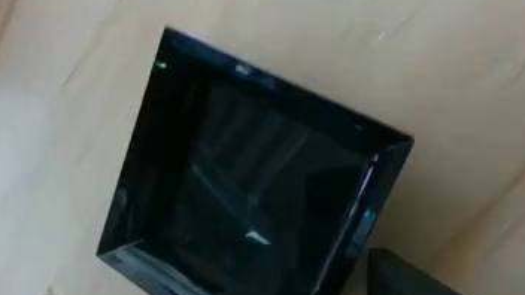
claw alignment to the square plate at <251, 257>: left 1.8cm; up 0.1cm
